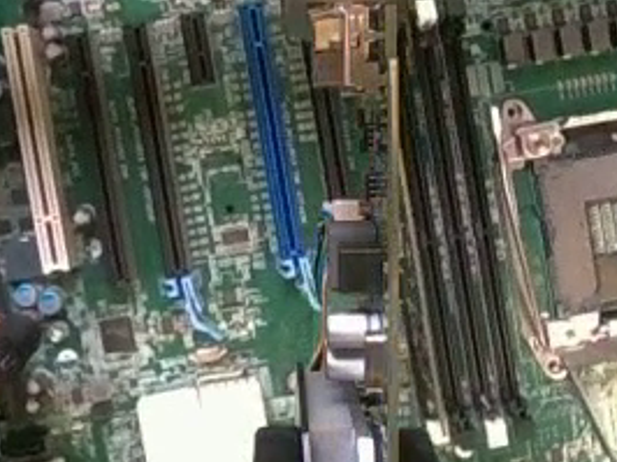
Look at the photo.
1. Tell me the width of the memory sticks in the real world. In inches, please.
1.0
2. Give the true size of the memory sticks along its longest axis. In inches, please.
5.6
